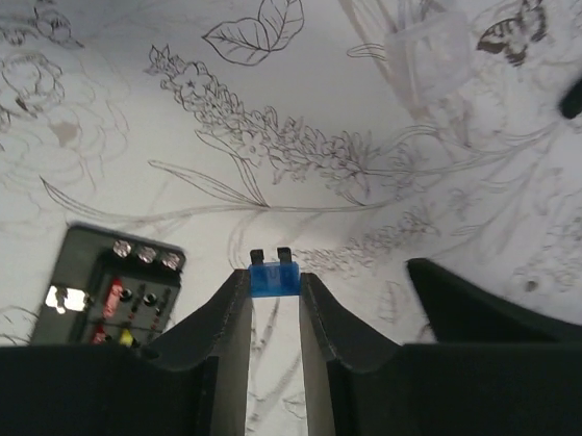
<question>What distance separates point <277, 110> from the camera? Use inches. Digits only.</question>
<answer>10.3</answer>
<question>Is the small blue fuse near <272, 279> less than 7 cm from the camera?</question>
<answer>nope</answer>
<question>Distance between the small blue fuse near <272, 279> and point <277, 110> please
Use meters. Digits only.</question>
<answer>0.144</answer>
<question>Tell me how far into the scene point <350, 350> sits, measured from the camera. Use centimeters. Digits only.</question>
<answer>7.6</answer>
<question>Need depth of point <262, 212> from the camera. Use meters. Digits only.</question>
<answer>0.279</answer>
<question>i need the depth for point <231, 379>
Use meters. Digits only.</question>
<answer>0.078</answer>
